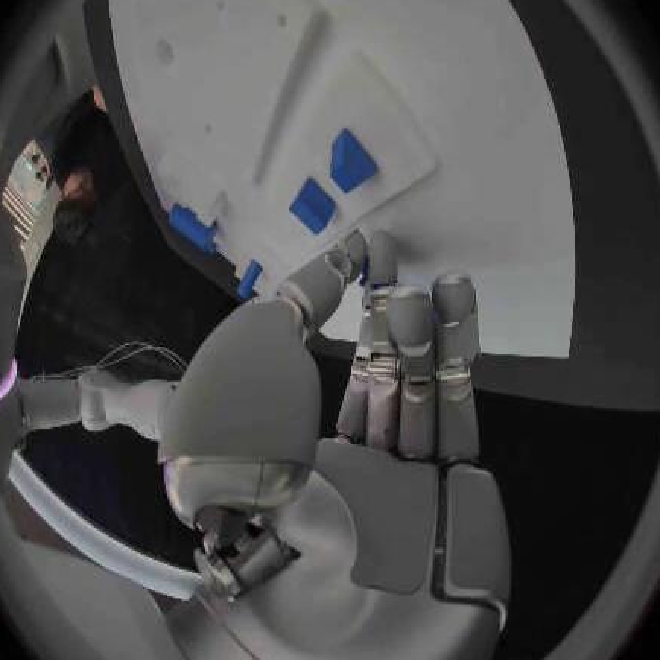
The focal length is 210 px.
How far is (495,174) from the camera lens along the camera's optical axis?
6.0 centimetres

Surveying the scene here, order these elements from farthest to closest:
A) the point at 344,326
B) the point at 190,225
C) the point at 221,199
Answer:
the point at 344,326
the point at 190,225
the point at 221,199

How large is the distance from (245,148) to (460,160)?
118mm

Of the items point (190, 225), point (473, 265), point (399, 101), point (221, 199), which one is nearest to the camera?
point (399, 101)

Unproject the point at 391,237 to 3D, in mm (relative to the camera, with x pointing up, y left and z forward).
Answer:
(46, -39, 122)

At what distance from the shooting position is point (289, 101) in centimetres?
7.3

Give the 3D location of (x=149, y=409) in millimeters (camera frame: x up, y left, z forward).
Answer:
(-137, 377, 321)

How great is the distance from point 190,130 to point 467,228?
18.6 centimetres

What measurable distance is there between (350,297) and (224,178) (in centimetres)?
15.7

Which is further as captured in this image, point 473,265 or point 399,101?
point 473,265

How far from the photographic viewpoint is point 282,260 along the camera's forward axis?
0.217 m

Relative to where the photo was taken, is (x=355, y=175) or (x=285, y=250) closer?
(x=355, y=175)

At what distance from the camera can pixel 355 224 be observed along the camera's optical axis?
5.13 inches

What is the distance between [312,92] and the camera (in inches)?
2.68

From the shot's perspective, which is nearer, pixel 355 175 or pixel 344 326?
pixel 355 175

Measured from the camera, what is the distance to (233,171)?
0.125 metres

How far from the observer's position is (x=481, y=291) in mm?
116

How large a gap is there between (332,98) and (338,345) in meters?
0.430

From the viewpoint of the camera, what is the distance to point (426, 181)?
0.268ft

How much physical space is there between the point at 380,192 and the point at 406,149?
0.025 metres

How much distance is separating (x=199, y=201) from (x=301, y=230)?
116 millimetres

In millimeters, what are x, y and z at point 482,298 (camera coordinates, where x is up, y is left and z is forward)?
(17, -108, 121)

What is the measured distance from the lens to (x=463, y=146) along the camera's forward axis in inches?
2.36
